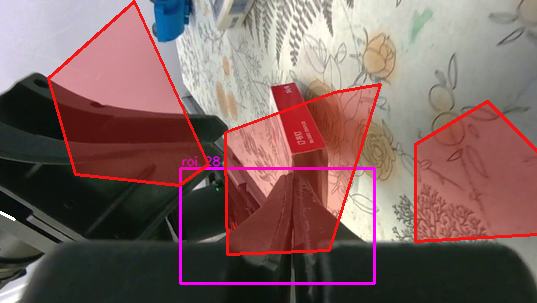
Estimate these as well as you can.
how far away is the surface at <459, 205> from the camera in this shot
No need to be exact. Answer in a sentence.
It's 4 inches away.
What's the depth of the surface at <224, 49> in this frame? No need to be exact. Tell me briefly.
Around 12 inches.
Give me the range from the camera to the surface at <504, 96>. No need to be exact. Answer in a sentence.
It's about 3 inches away.
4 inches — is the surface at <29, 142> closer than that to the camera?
no
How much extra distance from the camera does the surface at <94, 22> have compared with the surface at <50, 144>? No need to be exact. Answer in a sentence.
That's about 15 inches.
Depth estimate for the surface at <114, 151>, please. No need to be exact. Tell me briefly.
Roughly 7 inches from the viewpoint.
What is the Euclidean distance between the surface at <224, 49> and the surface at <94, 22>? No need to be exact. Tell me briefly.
Estimated: 14 inches.
